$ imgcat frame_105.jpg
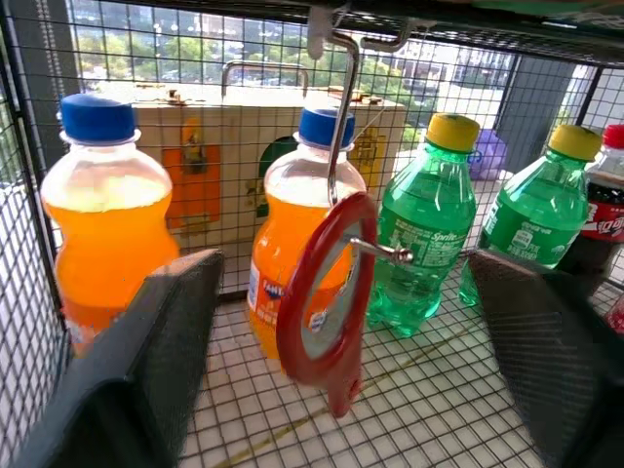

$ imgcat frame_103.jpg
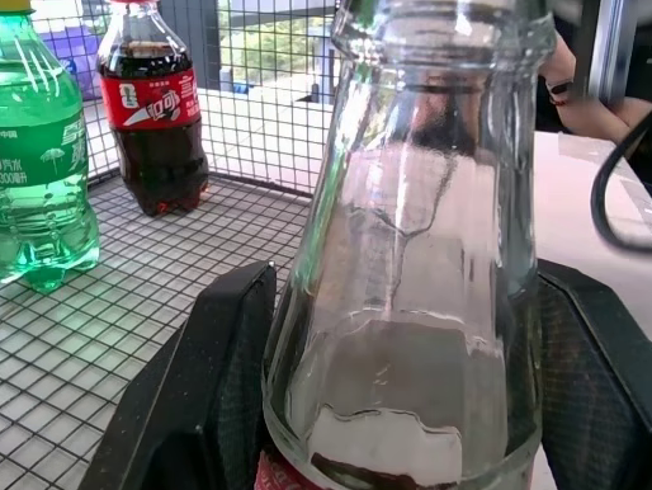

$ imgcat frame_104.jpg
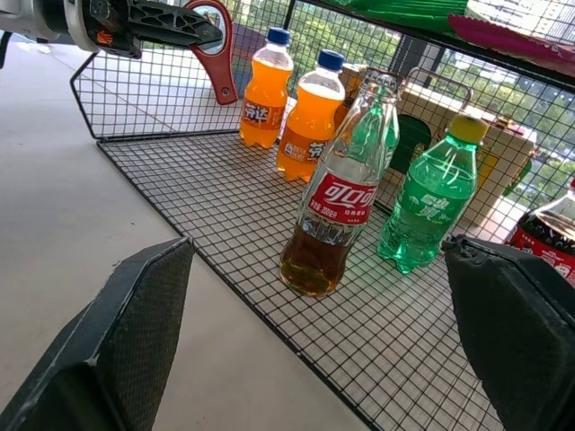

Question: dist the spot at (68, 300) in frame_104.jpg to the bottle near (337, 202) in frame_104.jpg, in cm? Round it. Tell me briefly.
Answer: Around 19 centimetres.

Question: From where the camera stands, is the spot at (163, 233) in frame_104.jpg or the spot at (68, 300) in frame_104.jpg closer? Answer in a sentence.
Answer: The spot at (68, 300) in frame_104.jpg sits closer.

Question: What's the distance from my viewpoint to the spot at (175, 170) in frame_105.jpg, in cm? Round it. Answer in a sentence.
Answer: I'd say 32 centimetres.

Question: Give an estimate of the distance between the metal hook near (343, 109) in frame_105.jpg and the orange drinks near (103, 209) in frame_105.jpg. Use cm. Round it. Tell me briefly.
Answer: roughly 11 centimetres

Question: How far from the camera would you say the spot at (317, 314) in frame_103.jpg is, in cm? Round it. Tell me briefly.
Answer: Roughly 7 centimetres.

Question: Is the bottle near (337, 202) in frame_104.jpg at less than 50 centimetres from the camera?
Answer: Yes

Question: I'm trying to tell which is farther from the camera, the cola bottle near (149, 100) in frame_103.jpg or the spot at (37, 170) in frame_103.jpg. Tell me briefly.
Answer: Looks like the cola bottle near (149, 100) in frame_103.jpg.

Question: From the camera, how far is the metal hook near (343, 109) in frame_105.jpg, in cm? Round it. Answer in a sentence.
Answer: It's 17 centimetres away.

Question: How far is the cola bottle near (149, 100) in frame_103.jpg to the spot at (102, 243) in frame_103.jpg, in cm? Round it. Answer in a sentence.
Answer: I'd say 10 centimetres.

